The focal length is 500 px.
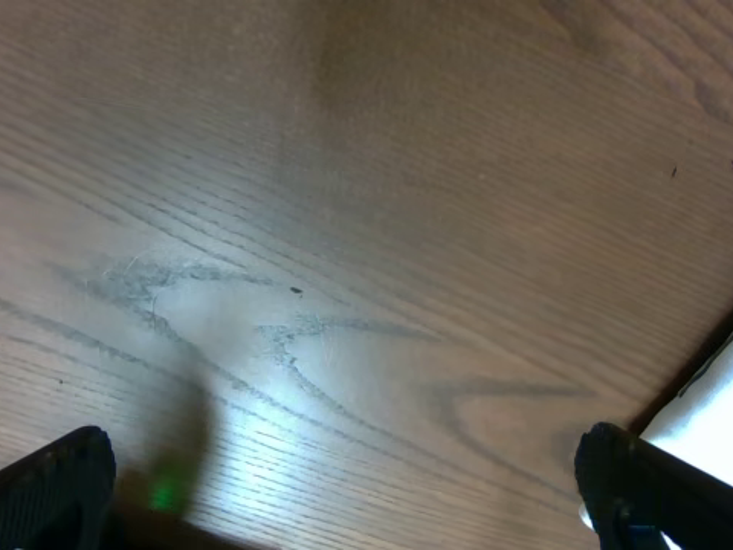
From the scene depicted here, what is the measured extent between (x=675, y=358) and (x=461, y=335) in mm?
149

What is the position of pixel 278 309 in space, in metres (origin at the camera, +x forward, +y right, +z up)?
(0.293, -0.052, -0.020)

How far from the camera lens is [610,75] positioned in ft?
0.91

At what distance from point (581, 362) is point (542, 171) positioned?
5.08 inches

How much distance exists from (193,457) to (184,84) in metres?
0.23

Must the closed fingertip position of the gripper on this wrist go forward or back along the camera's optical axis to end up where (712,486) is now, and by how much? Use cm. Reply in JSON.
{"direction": "back", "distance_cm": 2.6}

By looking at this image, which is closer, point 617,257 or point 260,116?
point 260,116

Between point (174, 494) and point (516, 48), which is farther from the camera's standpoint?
point (174, 494)

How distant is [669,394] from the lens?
0.34 metres

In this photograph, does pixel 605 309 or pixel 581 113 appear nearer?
pixel 581 113

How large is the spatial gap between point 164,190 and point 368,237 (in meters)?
0.12

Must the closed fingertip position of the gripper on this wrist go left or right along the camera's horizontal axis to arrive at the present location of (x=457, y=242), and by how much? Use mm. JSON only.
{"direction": "right", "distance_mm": 58}

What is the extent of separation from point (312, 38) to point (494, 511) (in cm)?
32.9

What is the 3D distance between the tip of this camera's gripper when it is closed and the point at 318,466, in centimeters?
25.2

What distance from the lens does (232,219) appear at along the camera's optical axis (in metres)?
0.28

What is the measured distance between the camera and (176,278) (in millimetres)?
280

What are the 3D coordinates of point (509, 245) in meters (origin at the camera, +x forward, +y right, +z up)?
(0.299, 0.084, 0.018)

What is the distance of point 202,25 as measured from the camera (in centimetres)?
24.5

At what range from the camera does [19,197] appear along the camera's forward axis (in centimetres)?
25.7

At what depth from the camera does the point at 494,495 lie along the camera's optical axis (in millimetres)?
351

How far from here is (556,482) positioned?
354 millimetres

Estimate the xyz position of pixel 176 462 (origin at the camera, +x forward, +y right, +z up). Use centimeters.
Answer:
(31.4, -12.3, -12.1)

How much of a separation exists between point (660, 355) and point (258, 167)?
28.4cm

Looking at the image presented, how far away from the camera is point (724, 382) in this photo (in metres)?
0.33

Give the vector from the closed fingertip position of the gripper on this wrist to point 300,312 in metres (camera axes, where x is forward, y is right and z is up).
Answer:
(0.200, -0.035, 0.012)
